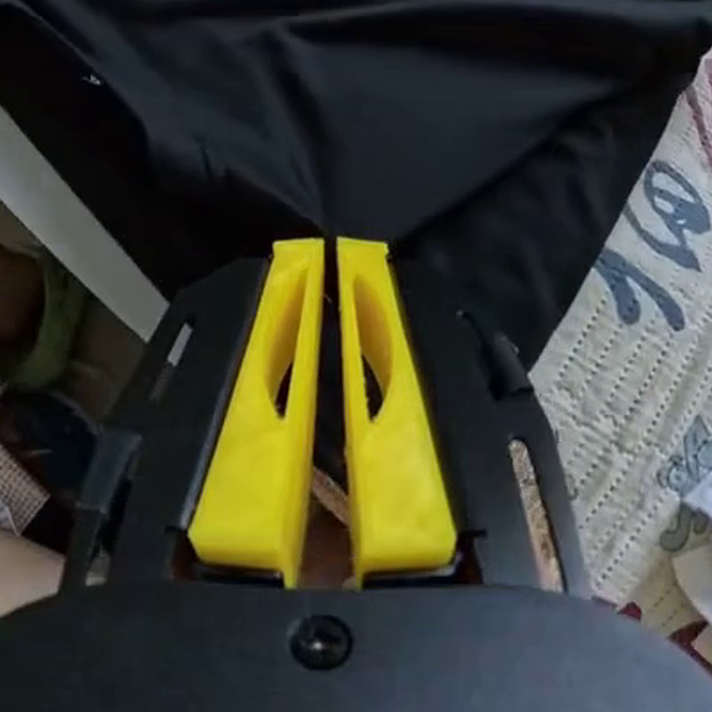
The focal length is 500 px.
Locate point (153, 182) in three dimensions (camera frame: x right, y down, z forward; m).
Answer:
(-0.111, -0.092, 0.247)

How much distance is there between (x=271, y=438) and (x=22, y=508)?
0.48 m

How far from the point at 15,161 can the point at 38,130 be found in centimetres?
2.7

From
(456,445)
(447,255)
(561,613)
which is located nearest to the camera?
(561,613)

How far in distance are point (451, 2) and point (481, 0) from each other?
0.060 ft

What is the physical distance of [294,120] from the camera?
24.8 cm

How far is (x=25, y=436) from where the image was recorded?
483mm

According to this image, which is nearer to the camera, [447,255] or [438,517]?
[438,517]

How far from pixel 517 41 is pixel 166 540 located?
289mm

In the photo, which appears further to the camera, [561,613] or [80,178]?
[80,178]

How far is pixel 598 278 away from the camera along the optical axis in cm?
25.0

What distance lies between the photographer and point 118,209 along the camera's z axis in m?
0.25

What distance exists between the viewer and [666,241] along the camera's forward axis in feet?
0.83

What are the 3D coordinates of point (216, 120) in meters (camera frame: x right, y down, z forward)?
(-0.078, -0.129, 0.250)

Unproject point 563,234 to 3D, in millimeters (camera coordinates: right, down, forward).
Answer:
(109, -60, 243)

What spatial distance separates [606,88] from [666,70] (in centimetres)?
5.3

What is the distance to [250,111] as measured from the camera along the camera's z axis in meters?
0.25

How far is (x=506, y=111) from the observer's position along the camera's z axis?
0.788ft

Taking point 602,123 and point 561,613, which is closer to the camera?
point 561,613

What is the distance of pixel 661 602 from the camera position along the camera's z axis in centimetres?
23.9

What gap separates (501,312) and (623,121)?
13.8cm

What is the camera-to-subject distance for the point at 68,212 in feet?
0.85

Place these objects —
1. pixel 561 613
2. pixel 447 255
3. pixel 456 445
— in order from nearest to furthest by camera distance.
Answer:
pixel 561 613
pixel 456 445
pixel 447 255
